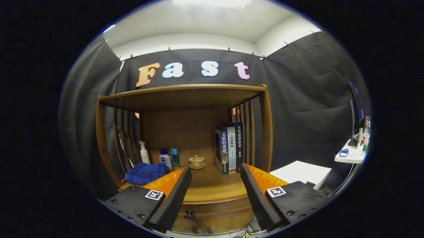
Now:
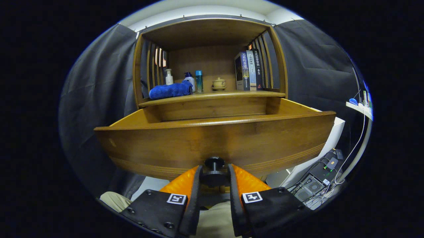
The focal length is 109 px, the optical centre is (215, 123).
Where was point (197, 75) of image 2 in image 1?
[173, 153]
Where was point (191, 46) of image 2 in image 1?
[166, 110]
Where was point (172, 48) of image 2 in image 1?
[145, 110]
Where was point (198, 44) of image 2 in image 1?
[173, 109]
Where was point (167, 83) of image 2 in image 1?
[142, 159]
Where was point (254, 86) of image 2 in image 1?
[233, 170]
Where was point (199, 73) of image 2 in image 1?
[175, 152]
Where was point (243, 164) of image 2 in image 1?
out of view
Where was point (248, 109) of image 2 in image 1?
hidden
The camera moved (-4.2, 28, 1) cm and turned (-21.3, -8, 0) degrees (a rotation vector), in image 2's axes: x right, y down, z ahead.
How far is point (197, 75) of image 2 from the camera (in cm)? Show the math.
Match in image 1: (173, 153)
Lens distortion: too large to triangulate
Estimated depth ≈ 54.0 cm
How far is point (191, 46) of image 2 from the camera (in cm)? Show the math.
Match in image 1: (166, 110)
Lens distortion: too large to triangulate
Estimated depth ≈ 51.1 cm
